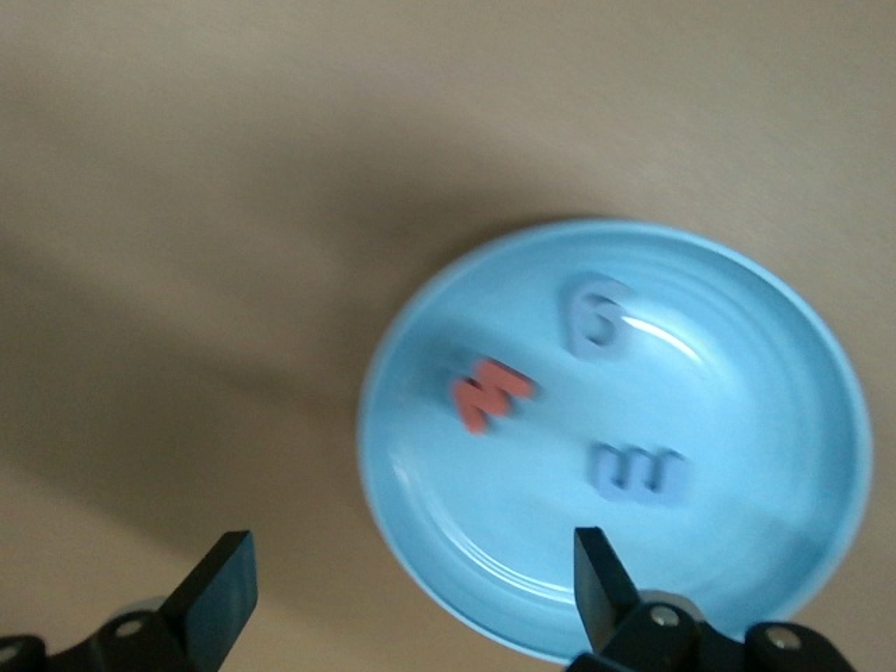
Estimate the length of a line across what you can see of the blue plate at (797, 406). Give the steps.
Actual size ≈ 19.6 cm
Edge pixels: (361, 470), (863, 400)
Size in pixels = √((863 − 361)² + (470 − 400)²) = 507 px
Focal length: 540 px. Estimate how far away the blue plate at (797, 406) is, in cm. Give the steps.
Depth = focal length × actual size / size in pixels = 540 × 19.6 / 507 = 20.9 cm
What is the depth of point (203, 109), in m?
0.236
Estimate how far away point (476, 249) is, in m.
0.230
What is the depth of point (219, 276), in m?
0.255
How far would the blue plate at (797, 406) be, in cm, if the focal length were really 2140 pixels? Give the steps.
Depth = focal length × actual size / size in pixels = 2140 × 19.6 / 507 = 82.7 cm
